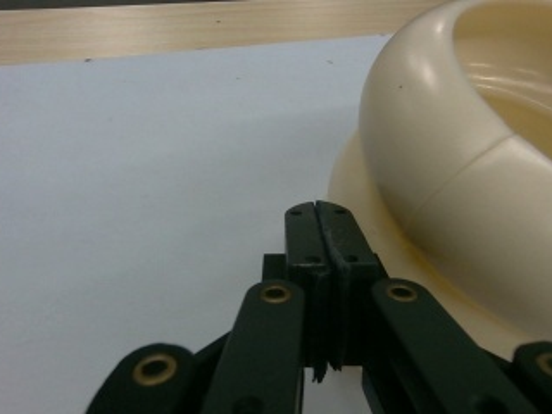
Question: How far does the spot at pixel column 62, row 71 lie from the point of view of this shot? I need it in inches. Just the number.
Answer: 8.1

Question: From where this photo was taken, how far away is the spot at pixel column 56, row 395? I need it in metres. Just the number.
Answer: 0.118

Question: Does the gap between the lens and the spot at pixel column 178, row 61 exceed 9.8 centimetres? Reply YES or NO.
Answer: YES

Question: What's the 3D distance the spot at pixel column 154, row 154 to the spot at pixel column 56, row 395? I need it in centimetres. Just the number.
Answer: 10.5

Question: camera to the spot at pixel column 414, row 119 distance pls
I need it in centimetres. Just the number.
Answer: 9.0

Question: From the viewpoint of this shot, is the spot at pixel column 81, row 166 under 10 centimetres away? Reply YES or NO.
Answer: NO

